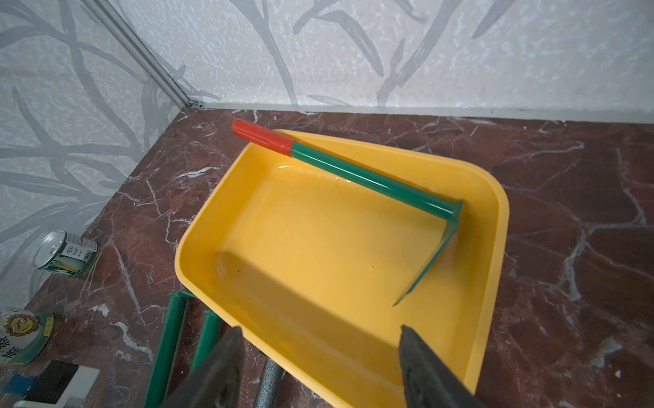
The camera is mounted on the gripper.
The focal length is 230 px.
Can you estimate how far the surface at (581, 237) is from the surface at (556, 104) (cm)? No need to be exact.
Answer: The estimated distance from the surface at (581, 237) to the surface at (556, 104) is 20 cm.
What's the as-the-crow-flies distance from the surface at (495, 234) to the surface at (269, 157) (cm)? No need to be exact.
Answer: Measured in 3D, the distance from the surface at (495, 234) to the surface at (269, 157) is 33 cm.
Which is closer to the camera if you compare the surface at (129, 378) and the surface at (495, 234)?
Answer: Comparing how far the surface at (129, 378) and the surface at (495, 234) are from the camera, the nearer is the surface at (495, 234).
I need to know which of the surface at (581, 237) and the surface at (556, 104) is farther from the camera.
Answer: For the surface at (581, 237) versus the surface at (556, 104), the deeper object is the surface at (556, 104).
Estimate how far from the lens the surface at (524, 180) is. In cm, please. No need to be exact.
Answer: The camera is separated from the surface at (524, 180) by 29 cm.
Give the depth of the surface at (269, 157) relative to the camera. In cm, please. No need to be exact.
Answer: In this image, the depth of the surface at (269, 157) is roughly 40 cm.
